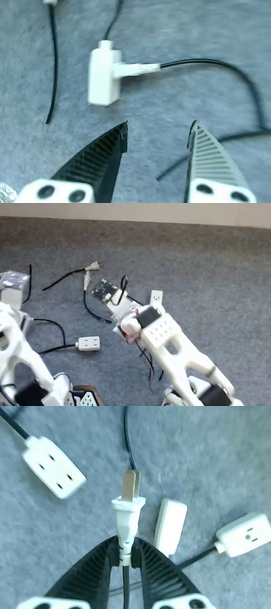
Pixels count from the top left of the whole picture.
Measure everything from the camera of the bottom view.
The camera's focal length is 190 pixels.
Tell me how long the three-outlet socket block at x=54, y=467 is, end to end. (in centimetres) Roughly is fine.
About 6 centimetres.
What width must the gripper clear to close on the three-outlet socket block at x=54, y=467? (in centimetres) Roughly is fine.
About 3 centimetres.
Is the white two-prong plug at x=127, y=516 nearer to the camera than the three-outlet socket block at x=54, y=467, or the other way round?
The white two-prong plug.
